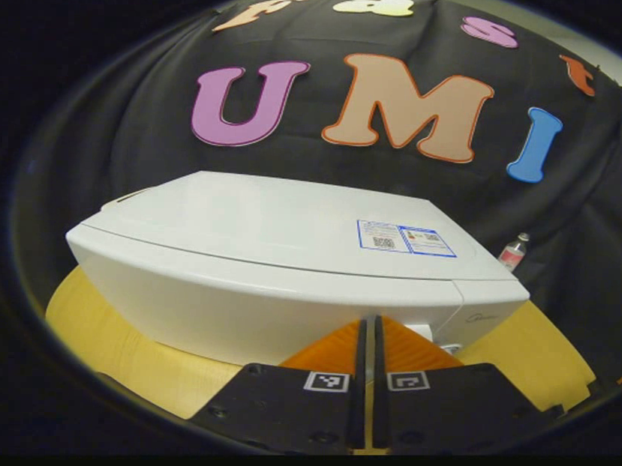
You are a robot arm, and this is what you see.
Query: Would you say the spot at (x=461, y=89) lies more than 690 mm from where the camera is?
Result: No.
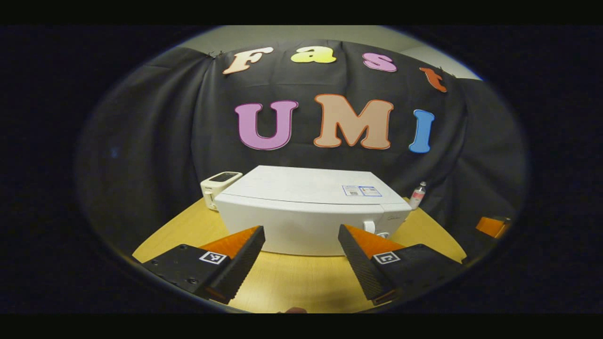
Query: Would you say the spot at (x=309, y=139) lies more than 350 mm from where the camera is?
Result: Yes.
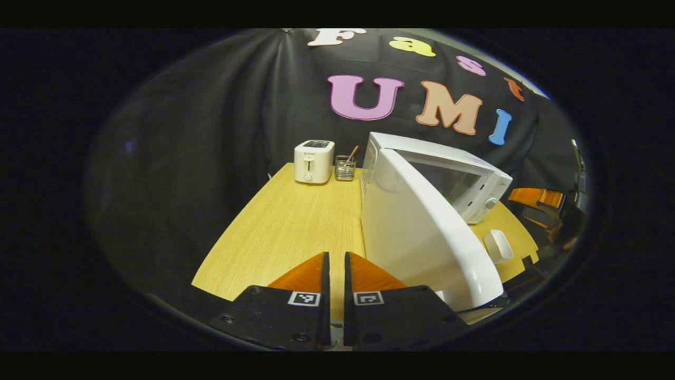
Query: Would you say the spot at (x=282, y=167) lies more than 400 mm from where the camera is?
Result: Yes.
